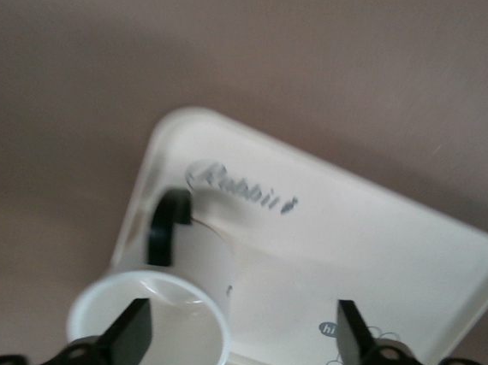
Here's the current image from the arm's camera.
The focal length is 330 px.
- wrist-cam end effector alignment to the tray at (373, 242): 0.098 m right, 0.014 m up
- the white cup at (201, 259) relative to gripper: 0.031 m left, 0.015 m up, 0.053 m forward
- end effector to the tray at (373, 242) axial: 0.106 m
